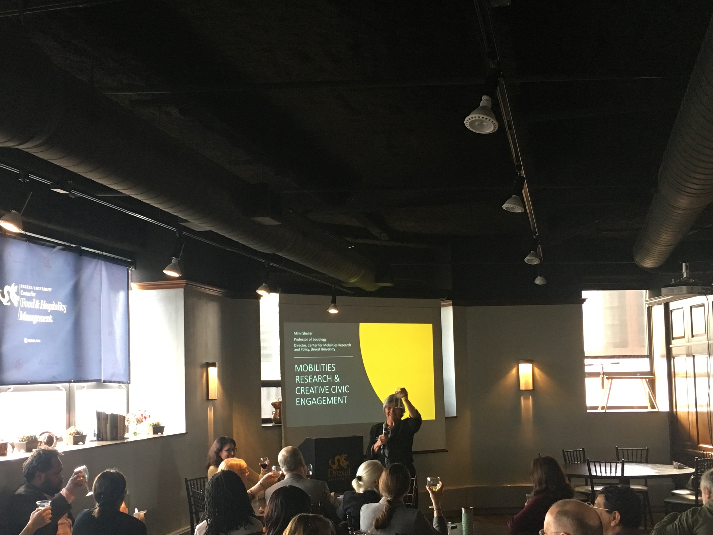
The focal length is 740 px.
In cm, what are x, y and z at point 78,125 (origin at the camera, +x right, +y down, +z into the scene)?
(-141, -71, 375)

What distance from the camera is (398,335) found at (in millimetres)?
10871

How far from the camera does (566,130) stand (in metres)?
6.89

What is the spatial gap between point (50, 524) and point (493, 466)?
7.64 m

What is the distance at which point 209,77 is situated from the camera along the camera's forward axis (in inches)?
203

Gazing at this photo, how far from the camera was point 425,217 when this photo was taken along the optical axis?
9.86 m

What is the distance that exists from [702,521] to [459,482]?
6603mm

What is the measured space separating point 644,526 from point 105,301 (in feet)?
22.7

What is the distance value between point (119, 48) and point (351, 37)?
1.43m

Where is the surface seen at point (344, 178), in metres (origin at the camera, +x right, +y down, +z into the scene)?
(-0.14, -0.95, 8.12)

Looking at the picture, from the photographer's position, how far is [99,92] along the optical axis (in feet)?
13.4

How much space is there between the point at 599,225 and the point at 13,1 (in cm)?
805

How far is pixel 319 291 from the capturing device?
10660mm

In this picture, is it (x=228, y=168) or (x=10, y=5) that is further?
(x=228, y=168)

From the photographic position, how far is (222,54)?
4826 millimetres

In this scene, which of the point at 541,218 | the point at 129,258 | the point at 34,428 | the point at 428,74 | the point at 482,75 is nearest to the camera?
the point at 482,75

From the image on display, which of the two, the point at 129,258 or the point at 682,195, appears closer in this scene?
the point at 682,195

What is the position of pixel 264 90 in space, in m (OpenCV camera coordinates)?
(-0.60, -1.14, 4.87)

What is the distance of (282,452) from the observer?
5.57 metres

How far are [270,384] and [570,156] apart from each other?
5.00 m

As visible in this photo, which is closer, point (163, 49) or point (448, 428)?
point (163, 49)

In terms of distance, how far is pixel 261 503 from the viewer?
21.1 feet

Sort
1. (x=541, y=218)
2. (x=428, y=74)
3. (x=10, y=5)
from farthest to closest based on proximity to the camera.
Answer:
(x=541, y=218)
(x=428, y=74)
(x=10, y=5)
